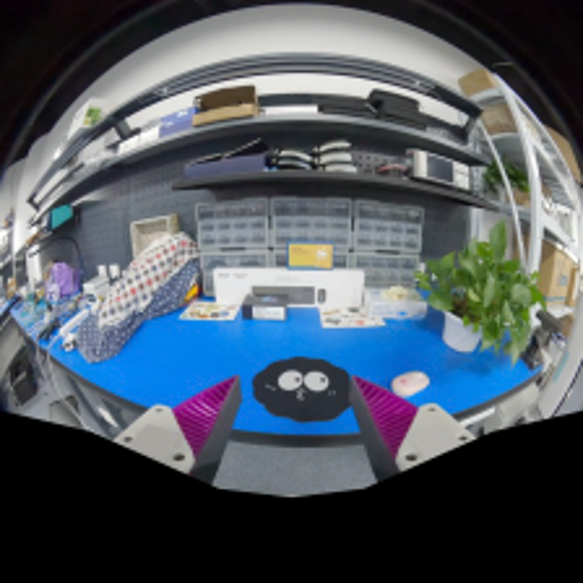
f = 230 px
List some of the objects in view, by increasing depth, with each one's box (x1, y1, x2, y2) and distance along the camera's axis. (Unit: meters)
- pink computer mouse: [393, 372, 429, 396], 0.399 m
- small black box: [242, 294, 289, 320], 0.726 m
- yellow box: [289, 242, 333, 271], 0.749 m
- sticker sheet: [320, 307, 385, 328], 0.756 m
- clear plastic container: [354, 200, 424, 252], 0.760 m
- patterned fabric cloth: [99, 232, 198, 328], 0.767 m
- clear plastic container: [271, 198, 351, 250], 0.773 m
- clear plastic container: [195, 198, 268, 250], 0.801 m
- clear plastic container: [349, 252, 419, 289], 0.826 m
- clear plastic container: [200, 250, 271, 297], 0.849 m

